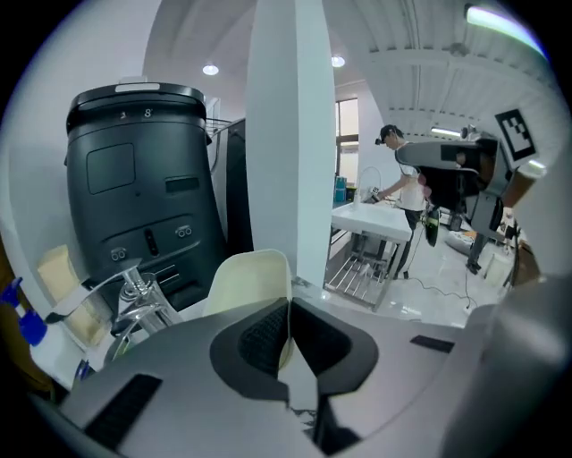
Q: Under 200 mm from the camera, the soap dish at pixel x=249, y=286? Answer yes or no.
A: yes
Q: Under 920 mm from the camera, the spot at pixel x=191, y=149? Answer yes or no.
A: yes
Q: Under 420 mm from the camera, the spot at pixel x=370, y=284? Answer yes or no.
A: no
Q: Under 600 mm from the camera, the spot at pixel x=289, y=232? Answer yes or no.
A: yes
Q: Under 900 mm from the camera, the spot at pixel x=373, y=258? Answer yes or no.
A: no
